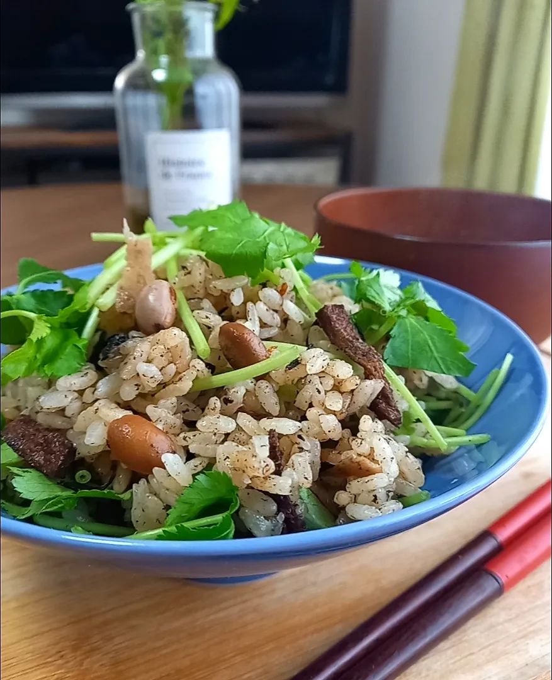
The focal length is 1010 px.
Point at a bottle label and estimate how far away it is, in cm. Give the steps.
Location: (187, 172)
Opposite edges: (153, 219), (220, 130)
Span in the image = √((220 - 153)² + (219 - 130)²) = 111 px
Actual span ≈ 5.6 cm
Distance from the camera = focal length × actual span / span in the image = 1010 × 5.6 / 111 = 51.0 cm
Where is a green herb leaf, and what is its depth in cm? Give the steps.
Location: (247, 240)
Opposite edges: (172, 220), (312, 257)
Span in the image = √((312 - 172)² + (257 - 220)²) = 145 px
Actual span ≈ 4.8 cm
Distance from the camera = focal length × actual span / span in the image = 1010 × 4.8 / 145 = 33.4 cm
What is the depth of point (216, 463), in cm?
28.8
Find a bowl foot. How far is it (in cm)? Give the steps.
Location: (231, 580)
Opposite edges: (188, 580), (273, 575)
Span in the image = √((273 - 188)² + (580 - 575)²) = 85 px
Actual span ≈ 2.6 cm
Distance from the camera = focal length × actual span / span in the image = 1010 × 2.6 / 85 = 30.9 cm
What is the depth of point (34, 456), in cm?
29.6
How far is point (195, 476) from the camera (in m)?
0.285
